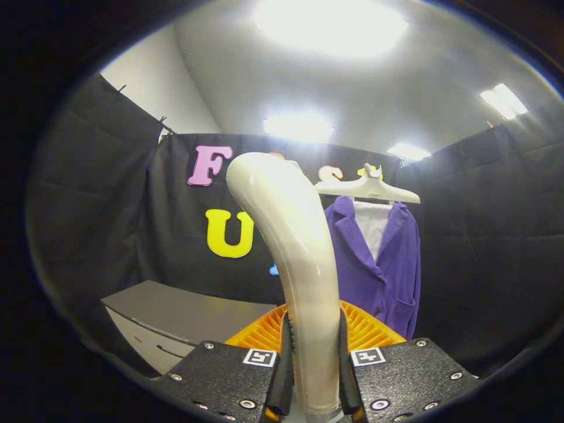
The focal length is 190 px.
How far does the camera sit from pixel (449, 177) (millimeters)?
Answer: I'd say 690 millimeters.
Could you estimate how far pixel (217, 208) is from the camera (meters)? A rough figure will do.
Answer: Looks like 1.00 meters.
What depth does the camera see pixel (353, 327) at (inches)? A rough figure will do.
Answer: Looks like 3 inches.
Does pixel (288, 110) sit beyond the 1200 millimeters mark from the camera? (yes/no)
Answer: Yes.
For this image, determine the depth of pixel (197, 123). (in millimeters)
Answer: It's roughly 2186 millimeters from the lens.
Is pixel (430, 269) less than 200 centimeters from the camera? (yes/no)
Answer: Yes.
